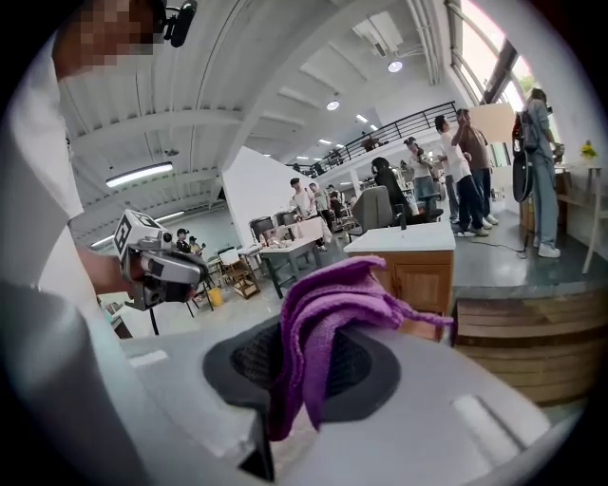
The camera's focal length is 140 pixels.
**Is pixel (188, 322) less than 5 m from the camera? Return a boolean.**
True

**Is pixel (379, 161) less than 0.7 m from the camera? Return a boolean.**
False

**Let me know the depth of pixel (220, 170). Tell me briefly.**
That's 2.99 m.

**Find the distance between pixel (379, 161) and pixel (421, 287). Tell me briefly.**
Around 1.38 m.

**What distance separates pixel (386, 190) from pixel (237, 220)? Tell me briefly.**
That's roughly 3.09 m.

